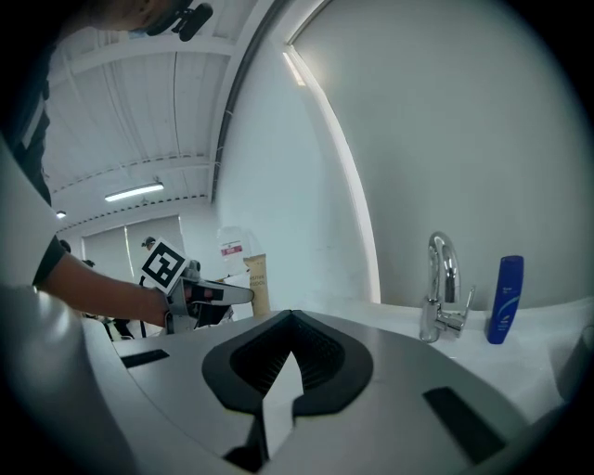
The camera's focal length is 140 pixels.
Compare the spot at pixel 166,248 with the spot at pixel 331,248: which one is closer to the camera?
Options: the spot at pixel 166,248 | the spot at pixel 331,248
-> the spot at pixel 166,248
Compare the spot at pixel 291,232 with the spot at pixel 410,178: which one is closer to the camera?
Options: the spot at pixel 291,232 | the spot at pixel 410,178
-> the spot at pixel 410,178
Compare the spot at pixel 230,195 with the spot at pixel 190,254: which one is closer to the camera?
Options: the spot at pixel 230,195 | the spot at pixel 190,254
-> the spot at pixel 230,195
